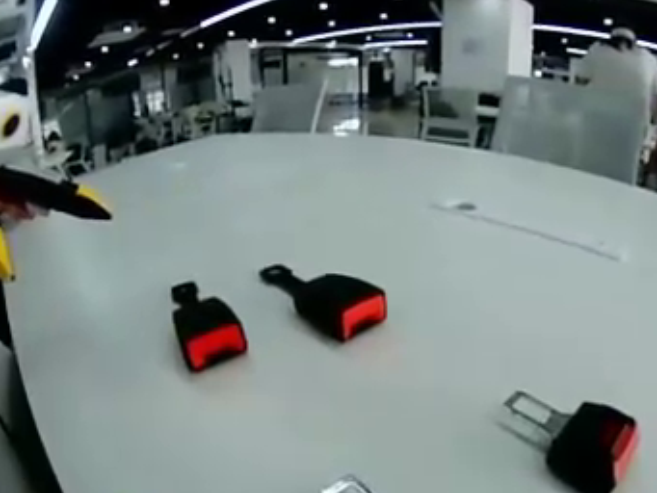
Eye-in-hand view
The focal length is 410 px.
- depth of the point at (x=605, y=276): 0.39 m
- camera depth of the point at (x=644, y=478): 0.16 m
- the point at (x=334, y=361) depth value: 0.29 m
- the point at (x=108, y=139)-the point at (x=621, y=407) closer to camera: the point at (x=621, y=407)
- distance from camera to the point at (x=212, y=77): 6.34 m
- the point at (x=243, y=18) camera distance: 6.09 m
